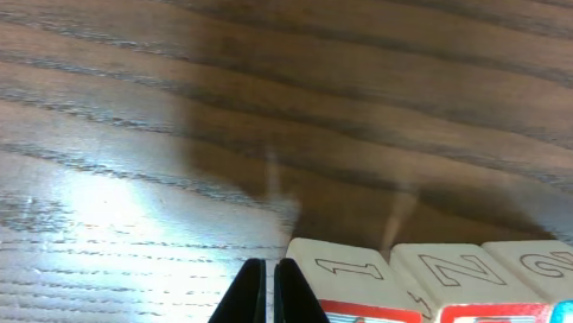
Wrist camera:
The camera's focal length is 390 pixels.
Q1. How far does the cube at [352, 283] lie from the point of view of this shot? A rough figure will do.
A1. It's roughly 4 inches from the lens.

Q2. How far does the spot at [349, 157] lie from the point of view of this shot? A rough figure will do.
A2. It's roughly 5 inches from the lens.

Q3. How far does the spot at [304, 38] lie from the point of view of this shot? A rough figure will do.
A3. It's roughly 4 inches from the lens.

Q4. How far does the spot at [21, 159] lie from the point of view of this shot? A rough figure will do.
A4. It's roughly 4 inches from the lens.

